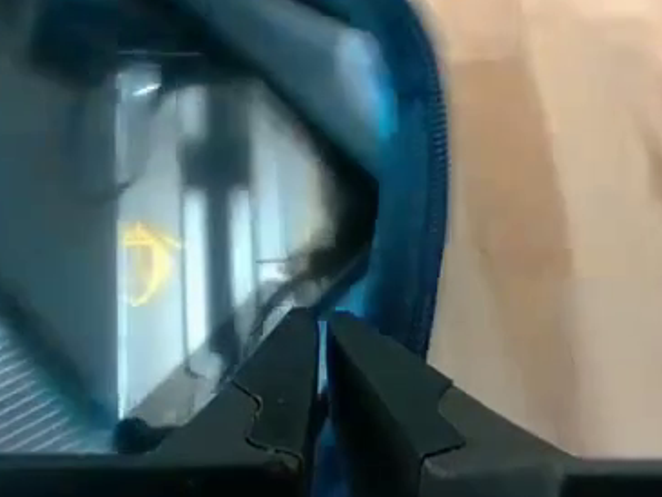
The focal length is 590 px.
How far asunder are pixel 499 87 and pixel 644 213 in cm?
6.7

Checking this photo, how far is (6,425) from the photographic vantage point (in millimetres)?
155

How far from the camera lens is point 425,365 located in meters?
0.082

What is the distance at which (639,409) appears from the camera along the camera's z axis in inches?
7.11

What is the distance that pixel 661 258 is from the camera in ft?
0.649

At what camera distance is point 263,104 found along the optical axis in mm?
188

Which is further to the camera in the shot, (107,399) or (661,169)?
(661,169)

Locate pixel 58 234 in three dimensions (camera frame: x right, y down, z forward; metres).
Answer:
(-0.085, -0.004, 0.175)

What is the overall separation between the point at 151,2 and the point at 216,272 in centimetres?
10.3

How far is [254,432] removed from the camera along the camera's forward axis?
0.061 metres

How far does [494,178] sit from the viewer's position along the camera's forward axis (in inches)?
8.33

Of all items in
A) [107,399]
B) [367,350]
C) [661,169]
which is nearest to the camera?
[367,350]

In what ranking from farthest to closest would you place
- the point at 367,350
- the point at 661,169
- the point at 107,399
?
the point at 661,169 > the point at 107,399 > the point at 367,350

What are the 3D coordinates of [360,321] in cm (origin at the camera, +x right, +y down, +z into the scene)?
(0.4, 1.2, 9.7)

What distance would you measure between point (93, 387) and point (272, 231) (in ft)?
0.224

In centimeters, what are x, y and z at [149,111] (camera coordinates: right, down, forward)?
(-6.1, -4.6, 18.9)

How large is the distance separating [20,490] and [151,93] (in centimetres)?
17.7

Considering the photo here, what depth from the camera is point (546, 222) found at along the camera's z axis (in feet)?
0.671

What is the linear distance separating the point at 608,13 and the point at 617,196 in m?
0.081

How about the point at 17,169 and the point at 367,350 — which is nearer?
the point at 367,350

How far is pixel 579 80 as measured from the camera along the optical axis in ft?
0.740

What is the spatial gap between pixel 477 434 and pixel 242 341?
0.110 m

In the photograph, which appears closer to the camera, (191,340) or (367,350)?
(367,350)
